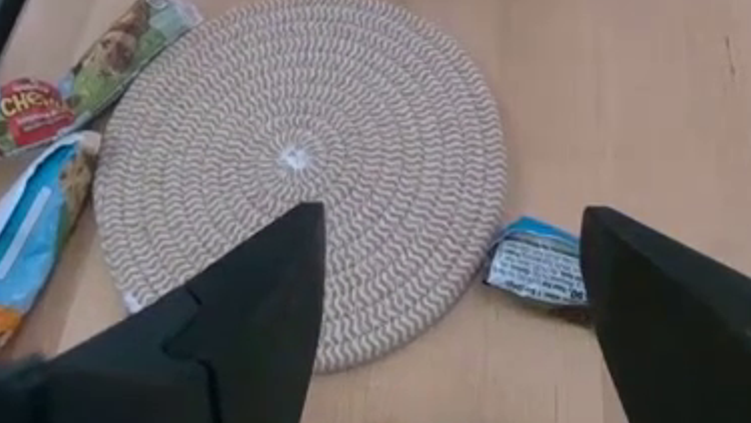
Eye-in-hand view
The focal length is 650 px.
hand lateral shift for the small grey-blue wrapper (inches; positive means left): -1.8
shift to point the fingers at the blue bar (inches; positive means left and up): 7.1, -3.7
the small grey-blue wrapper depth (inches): 10.4
